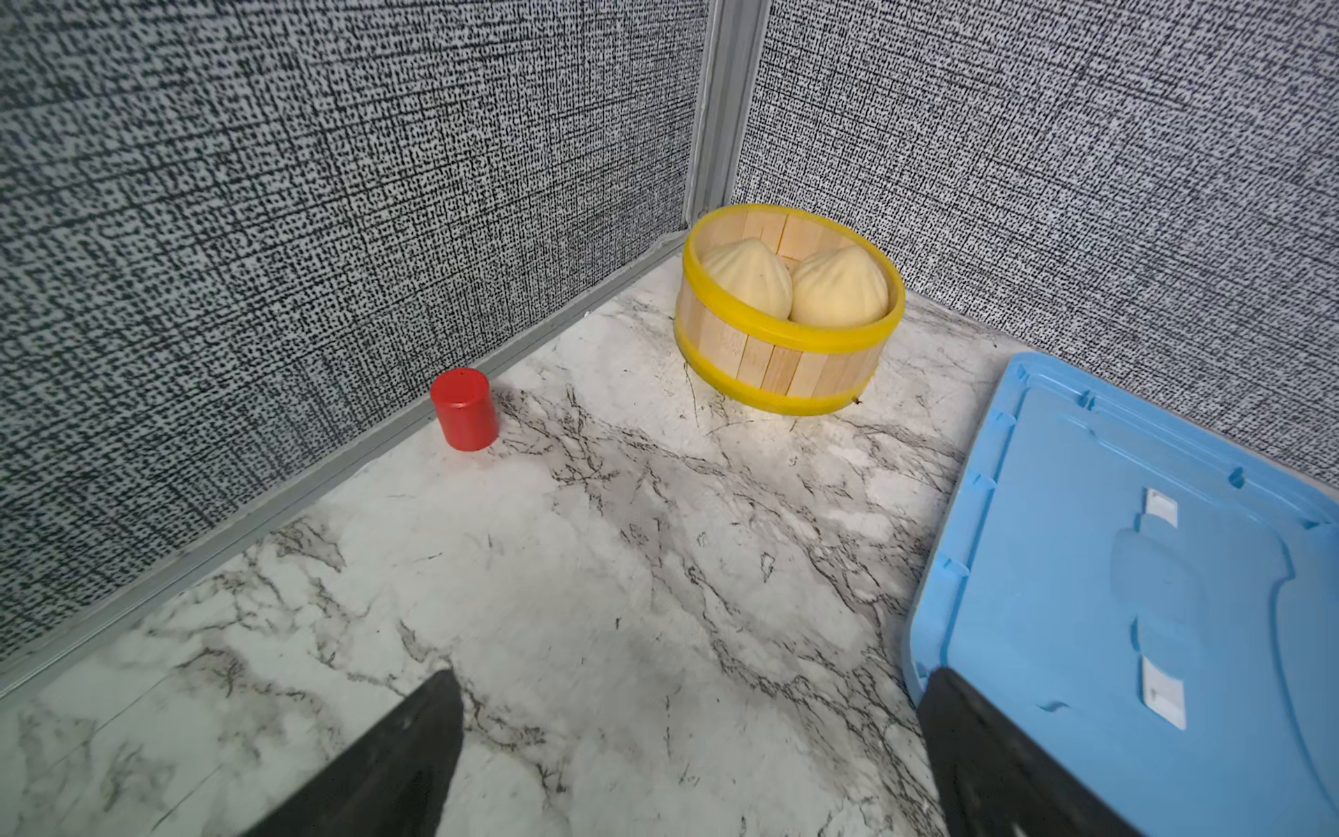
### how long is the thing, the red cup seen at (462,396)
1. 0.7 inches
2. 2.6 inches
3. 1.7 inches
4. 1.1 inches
3.

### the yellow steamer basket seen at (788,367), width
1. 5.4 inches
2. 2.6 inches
1.

